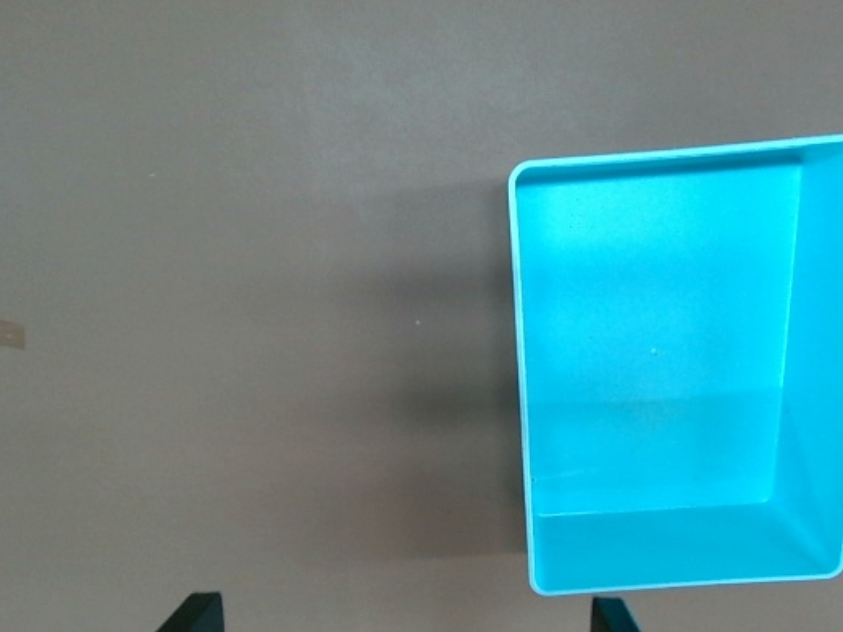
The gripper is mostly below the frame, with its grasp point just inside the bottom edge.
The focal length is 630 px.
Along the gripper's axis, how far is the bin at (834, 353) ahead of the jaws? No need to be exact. 30 cm
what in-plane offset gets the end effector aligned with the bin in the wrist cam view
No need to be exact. 29 cm right / 5 cm up
